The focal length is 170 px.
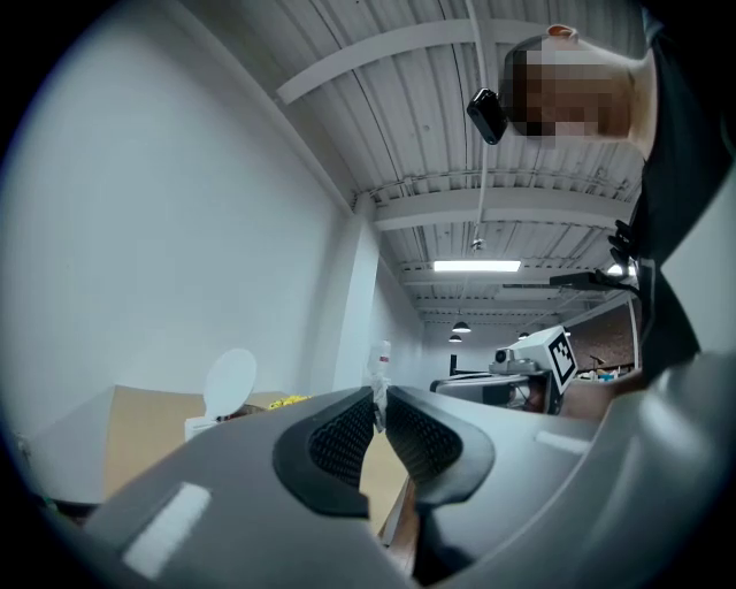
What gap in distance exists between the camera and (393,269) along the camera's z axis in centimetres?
287.1

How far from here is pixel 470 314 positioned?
385.9 cm

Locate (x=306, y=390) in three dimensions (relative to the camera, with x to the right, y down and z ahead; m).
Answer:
(-0.510, 0.749, 1.237)

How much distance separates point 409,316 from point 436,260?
2.10m

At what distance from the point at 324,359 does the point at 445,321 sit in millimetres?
3560

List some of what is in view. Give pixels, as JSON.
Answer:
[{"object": "tea bag", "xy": [377, 375]}, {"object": "kettle", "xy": [224, 397]}]

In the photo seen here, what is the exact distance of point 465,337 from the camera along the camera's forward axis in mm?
3923

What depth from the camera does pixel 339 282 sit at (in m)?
1.46

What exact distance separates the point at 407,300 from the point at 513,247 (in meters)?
2.21

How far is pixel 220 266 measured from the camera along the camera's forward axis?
28.81 inches

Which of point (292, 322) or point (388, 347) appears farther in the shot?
point (388, 347)

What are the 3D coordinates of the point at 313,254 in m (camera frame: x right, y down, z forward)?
(-0.461, -0.338, 1.339)

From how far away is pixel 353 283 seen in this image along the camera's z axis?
146.9 centimetres

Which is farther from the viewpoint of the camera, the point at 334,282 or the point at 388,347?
the point at 388,347

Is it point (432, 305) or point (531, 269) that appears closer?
point (531, 269)

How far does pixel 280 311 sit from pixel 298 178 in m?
1.01

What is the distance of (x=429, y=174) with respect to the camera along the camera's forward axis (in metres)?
1.46

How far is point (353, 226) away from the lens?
64.26 inches
